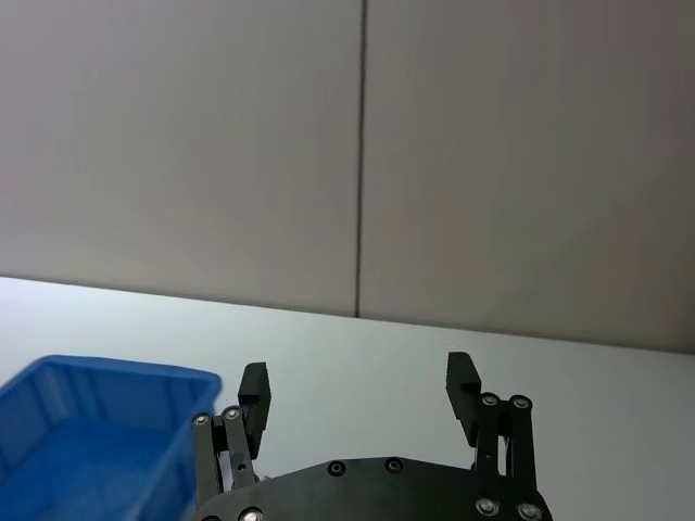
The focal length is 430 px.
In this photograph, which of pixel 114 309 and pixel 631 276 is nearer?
pixel 631 276

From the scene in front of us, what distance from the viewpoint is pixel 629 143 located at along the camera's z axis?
44.1cm

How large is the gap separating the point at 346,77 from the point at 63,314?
0.50 m

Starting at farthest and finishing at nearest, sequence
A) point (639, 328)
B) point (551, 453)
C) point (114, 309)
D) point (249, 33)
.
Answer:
point (114, 309) > point (639, 328) > point (249, 33) > point (551, 453)

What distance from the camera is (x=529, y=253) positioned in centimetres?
51.4

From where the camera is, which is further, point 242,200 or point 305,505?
point 242,200

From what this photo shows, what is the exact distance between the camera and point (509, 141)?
466mm

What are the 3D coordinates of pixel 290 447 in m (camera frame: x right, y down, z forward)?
(-0.051, 0.173, 0.394)

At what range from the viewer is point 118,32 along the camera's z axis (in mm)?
505

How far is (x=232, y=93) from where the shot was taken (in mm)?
509

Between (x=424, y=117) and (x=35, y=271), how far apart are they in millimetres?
662

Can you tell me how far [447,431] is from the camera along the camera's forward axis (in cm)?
41.2

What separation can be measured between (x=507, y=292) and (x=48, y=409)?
1.683 feet

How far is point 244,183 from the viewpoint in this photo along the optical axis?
0.56m

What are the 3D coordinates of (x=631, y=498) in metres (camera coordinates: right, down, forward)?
(0.233, 0.194, 0.346)

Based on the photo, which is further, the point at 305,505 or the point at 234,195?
the point at 234,195

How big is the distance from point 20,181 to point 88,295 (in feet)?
0.64

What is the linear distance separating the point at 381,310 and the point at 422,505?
49.2 centimetres

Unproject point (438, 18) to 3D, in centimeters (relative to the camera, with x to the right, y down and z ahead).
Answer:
(9.4, -24.7, 43.2)

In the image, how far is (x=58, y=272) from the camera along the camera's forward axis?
68.8 centimetres

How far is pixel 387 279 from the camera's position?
57.0 centimetres

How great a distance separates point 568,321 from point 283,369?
361 millimetres

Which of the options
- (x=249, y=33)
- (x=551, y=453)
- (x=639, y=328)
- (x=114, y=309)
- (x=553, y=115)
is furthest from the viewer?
(x=114, y=309)
